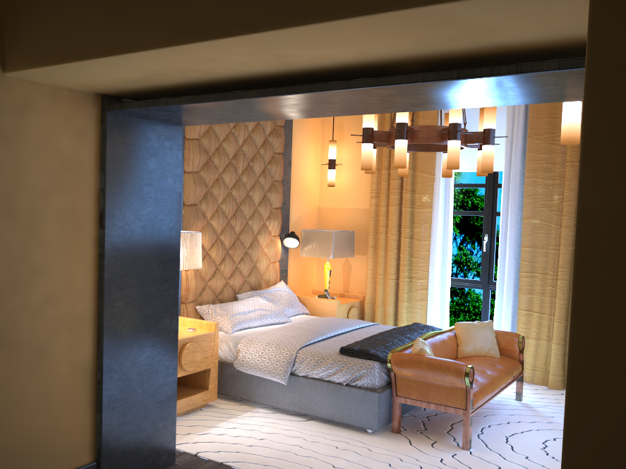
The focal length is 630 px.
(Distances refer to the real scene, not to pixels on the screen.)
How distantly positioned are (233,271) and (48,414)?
3.12 metres

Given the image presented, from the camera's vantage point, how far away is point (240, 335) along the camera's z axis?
5.40 meters

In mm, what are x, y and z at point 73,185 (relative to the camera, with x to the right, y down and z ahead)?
(-1237, -255, 3224)

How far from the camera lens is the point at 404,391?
4.55m

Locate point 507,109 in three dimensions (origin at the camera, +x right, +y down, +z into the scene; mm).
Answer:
(1945, -1251, 6346)

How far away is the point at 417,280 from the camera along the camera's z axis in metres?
6.79

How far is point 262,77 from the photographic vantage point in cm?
279

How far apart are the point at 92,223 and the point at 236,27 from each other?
1.62 meters

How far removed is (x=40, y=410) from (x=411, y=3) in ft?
8.54

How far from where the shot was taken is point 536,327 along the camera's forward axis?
6145mm

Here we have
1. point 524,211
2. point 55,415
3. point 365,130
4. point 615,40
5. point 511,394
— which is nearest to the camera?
point 615,40

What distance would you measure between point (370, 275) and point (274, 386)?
2.41 meters

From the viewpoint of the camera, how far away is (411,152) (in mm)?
6761

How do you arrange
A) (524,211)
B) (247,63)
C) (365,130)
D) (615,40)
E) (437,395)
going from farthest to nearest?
(524,211) → (365,130) → (437,395) → (247,63) → (615,40)

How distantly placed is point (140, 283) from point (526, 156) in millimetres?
4243

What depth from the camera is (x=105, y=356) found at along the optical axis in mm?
3392

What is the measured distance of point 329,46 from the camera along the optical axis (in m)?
2.26

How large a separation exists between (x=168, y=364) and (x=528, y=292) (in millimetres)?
3843

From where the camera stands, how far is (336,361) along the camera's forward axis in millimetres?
4693

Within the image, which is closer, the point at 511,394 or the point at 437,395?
the point at 437,395

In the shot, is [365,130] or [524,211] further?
[524,211]

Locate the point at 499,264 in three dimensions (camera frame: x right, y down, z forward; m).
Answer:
(1.89, 0.30, 6.38)

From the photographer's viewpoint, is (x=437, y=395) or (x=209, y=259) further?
(x=209, y=259)
